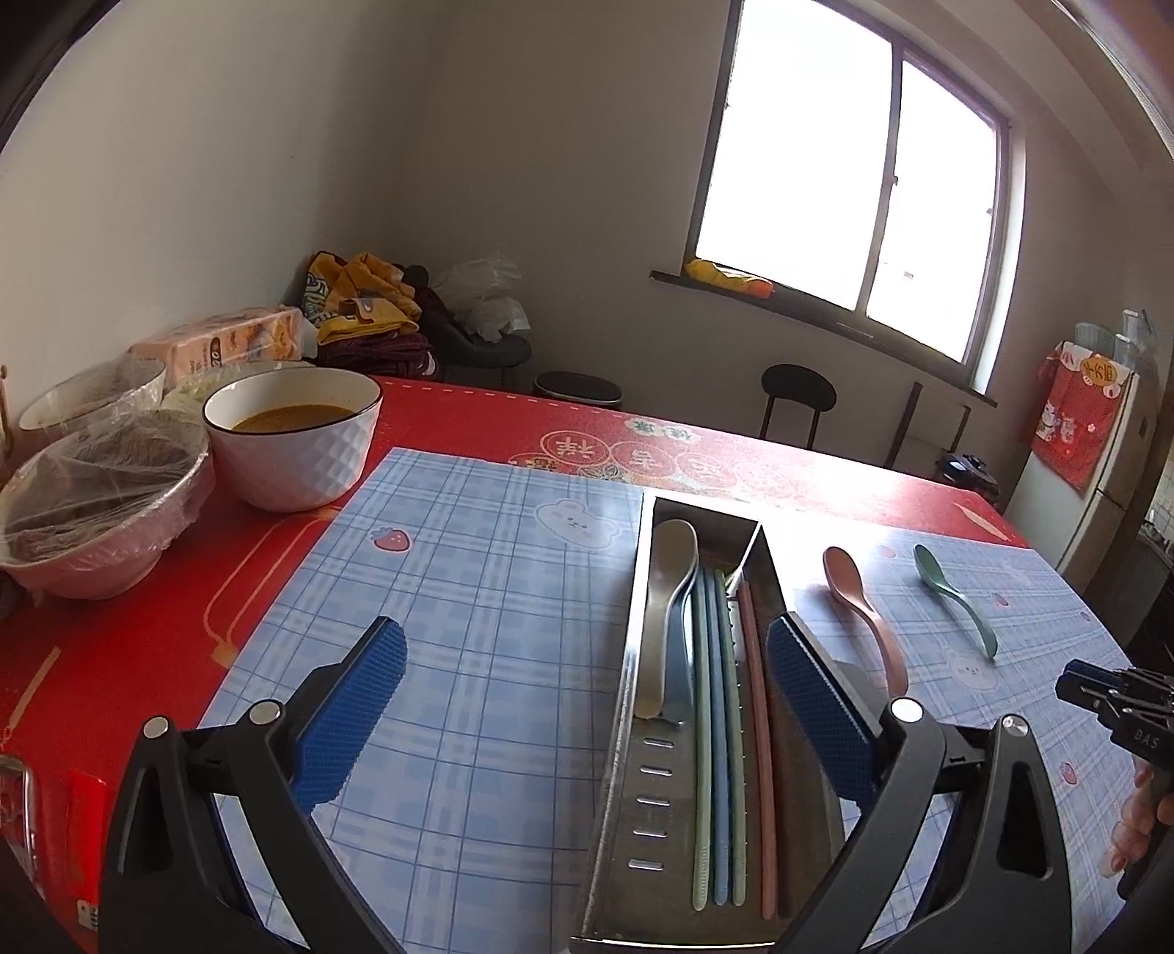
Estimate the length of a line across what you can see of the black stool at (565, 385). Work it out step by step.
Real size ≈ 23.0 cm
Opposite edges: (534, 380), (621, 395)
Apparent size = √((621 − 534)² + (395 − 380)²) = 88 px
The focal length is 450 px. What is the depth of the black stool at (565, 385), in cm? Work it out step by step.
Depth = focal length × real size ÷ apparent size = 450 × 23.0 ÷ 88 = 117.6 cm
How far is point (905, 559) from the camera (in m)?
0.383
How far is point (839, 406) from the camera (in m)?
1.327
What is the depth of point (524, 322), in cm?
99.0
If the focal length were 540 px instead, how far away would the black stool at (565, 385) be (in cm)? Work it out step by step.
Depth = focal length × real size ÷ apparent size = 540 × 23.0 ÷ 88 = 141.1 cm
